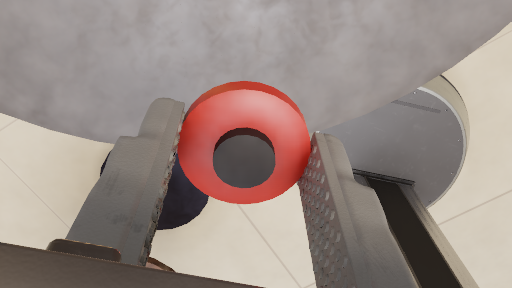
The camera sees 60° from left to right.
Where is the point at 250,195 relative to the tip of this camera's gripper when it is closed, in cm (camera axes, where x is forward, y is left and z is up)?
(0.0, -0.2, -1.9)

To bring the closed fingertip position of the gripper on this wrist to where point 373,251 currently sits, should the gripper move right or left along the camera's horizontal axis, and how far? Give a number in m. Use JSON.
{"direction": "right", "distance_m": 0.031}

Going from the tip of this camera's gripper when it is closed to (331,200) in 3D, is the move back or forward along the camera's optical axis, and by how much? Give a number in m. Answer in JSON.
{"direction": "back", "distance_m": 0.035}

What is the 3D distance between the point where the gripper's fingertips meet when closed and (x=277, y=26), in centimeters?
45.7

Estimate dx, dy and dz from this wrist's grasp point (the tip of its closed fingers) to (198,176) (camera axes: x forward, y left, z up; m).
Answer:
(-0.004, 0.015, -0.012)

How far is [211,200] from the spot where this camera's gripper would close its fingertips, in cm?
153.4

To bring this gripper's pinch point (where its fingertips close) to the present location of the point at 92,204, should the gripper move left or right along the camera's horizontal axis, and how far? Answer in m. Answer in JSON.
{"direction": "left", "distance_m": 0.029}

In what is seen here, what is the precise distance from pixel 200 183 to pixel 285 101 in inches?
1.60

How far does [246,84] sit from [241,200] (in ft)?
0.136

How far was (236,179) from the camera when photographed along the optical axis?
14.3cm

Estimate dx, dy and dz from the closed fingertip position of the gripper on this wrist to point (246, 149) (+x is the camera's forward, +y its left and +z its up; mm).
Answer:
(-15, -1, -3)

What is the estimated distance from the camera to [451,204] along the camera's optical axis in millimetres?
1712

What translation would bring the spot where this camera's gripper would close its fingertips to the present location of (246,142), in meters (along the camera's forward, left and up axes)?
(-0.016, -0.001, 0.000)

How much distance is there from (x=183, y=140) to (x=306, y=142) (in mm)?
40

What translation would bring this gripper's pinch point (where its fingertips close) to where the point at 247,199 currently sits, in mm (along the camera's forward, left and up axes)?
(1, -1, -20)

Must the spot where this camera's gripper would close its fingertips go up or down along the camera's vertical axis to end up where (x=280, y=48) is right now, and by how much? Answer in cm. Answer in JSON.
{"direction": "up", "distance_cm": 12.7}

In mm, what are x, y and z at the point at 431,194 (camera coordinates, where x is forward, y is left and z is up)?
(1382, -548, -158)

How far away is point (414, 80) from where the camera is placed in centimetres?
62.3

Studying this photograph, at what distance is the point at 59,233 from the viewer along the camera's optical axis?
1.704m

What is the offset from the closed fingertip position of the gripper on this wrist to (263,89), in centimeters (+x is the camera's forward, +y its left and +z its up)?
(-1.5, -0.6, 1.6)
